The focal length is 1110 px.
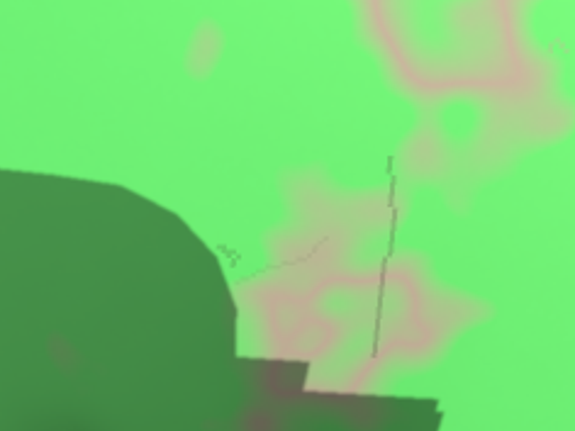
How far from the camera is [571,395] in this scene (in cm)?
11.2

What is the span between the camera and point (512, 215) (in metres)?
0.10

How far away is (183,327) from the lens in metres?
0.11

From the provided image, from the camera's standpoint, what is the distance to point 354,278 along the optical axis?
0.346 ft

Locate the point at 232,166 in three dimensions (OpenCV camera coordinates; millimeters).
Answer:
(-5, -4, 100)

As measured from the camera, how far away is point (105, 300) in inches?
4.18

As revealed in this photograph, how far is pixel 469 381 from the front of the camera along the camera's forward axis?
4.36 inches

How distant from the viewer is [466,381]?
0.11 m

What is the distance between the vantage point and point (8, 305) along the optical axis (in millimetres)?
106

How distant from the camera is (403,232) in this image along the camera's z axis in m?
0.10
